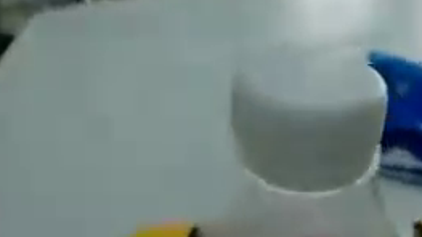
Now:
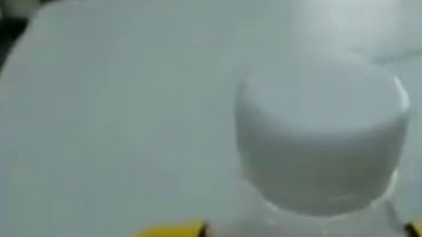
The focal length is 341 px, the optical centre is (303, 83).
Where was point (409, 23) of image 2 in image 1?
[352, 24]
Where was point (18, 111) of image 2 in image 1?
[14, 94]
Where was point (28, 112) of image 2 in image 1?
[22, 94]
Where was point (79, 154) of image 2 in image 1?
[62, 119]
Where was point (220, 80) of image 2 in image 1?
[177, 69]
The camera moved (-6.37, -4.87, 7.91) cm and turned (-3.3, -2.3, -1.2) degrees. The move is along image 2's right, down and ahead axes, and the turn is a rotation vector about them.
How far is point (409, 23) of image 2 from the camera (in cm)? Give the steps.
Match in image 1: (352, 24)
Lens distortion: too large to triangulate
Depth by eye ≈ 60.4 cm
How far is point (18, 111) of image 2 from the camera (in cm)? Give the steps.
Match in image 1: (14, 94)
Lens distortion: too large to triangulate
Depth by eye ≈ 30.4 cm
